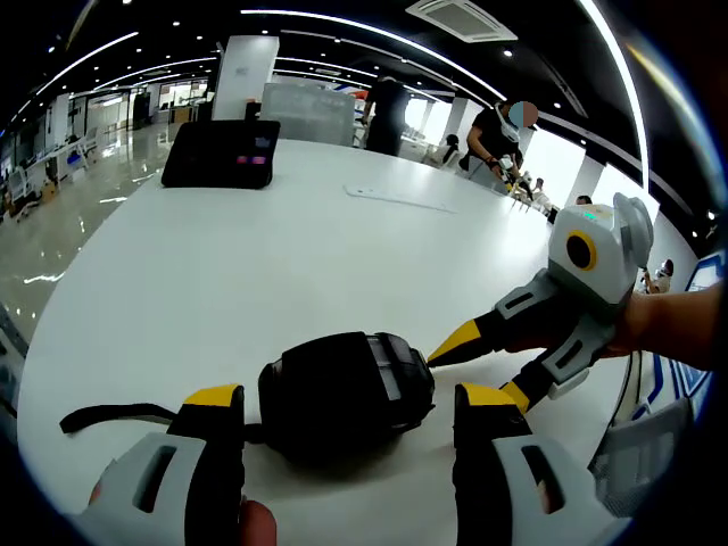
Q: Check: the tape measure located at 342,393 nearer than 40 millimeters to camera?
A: no
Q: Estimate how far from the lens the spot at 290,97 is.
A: About 828 millimeters from the camera.
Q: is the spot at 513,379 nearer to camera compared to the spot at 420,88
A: yes
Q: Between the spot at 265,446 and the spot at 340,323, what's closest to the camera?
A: the spot at 265,446
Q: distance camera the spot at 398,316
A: I'd estimate 234 millimeters.
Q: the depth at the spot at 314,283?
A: 242 millimeters.
